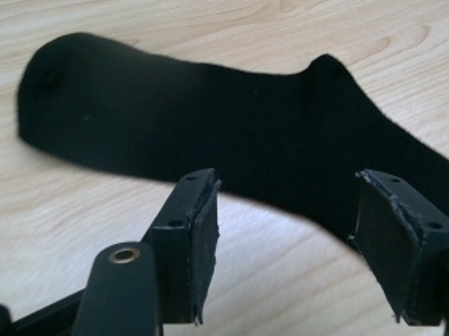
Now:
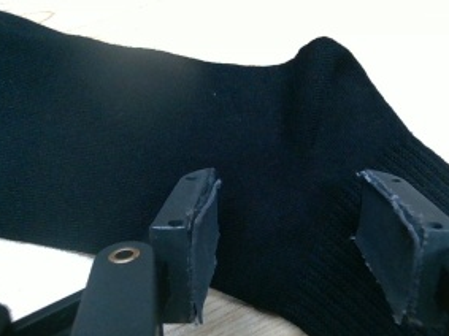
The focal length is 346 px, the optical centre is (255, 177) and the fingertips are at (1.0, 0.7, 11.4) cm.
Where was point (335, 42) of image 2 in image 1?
[333, 58]
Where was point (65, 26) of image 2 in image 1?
[150, 47]
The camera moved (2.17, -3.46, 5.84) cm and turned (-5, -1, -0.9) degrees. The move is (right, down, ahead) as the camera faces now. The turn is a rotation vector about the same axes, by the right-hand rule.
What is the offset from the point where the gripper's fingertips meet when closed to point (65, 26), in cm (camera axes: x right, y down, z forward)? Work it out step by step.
In image 1: (150, 47)
Lens distortion: small
Without the rotation = (150, 47) rotated by (5, 1, 0.9) degrees = (155, 10)
Shift in x = 155 - 65 = 90 px
Pixels from centre = 155 - 255 = -100 px
Depth = (focal length · move right - pixels from centre · move ahead) / shift = (346 · 2.17 - (-100) · 5.84) / 90 = (750.82 - (-584)) / 90 = 1334.82 / 90 = 14.8 cm
Right of the camera ≈ -8.2 cm
Down from the camera ≈ -6.6 cm
From the fingertips = (right, down, depth) - fingertips = (-8.2, -6.6, 14.8) - (1.0, 0.7, 11.4) = (-9.2, -7.3, 3.4) cm
Between the fingers? no
